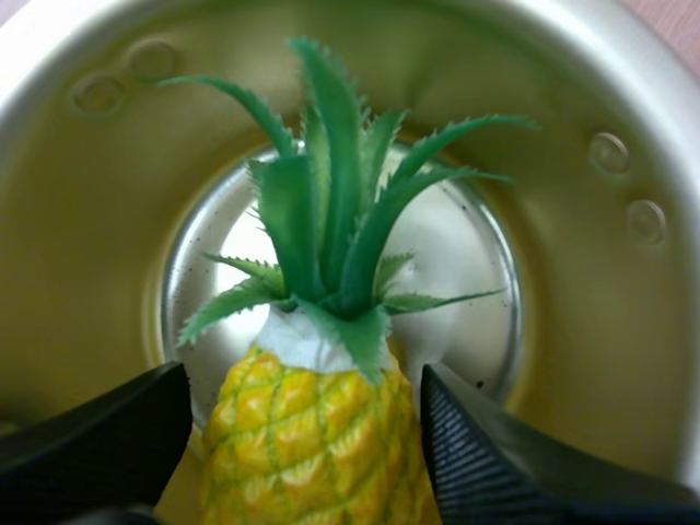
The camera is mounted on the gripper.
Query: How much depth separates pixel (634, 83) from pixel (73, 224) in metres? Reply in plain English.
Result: 0.042 m farther.
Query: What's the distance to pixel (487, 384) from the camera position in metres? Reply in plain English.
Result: It's 0.138 m away.
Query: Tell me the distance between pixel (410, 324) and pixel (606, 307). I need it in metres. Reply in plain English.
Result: I'd say 0.060 m.
